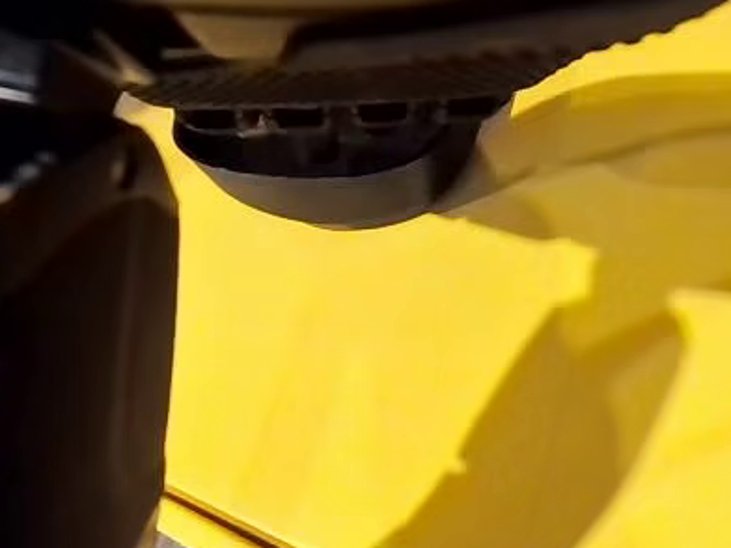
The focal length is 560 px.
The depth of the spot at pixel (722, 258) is 17.0 centimeters.
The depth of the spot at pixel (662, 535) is 14.7 centimeters.
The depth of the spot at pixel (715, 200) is 17.9 centimeters.
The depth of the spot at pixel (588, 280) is 18.9 centimeters.
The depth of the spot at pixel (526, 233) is 21.1 centimeters.
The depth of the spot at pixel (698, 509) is 14.6 centimeters.
